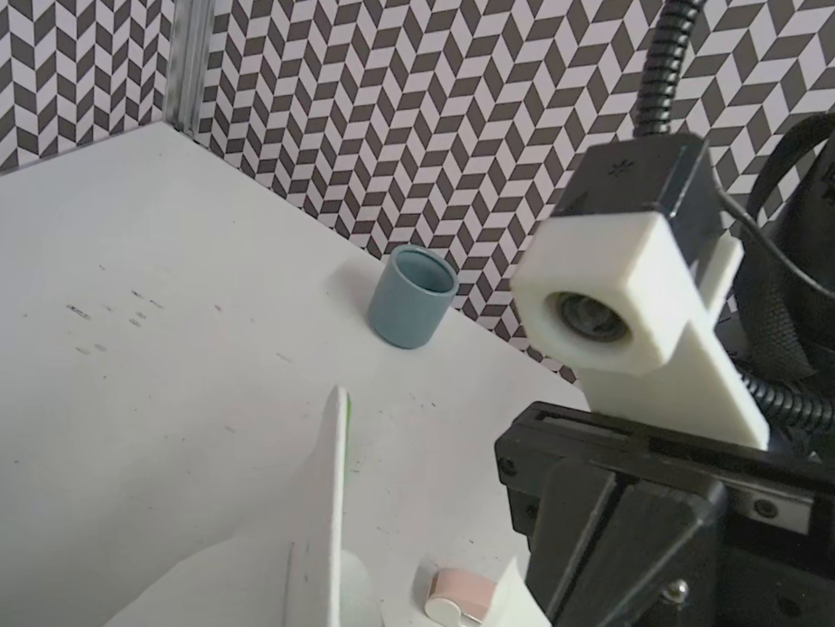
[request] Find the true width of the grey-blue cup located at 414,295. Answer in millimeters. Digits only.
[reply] 70
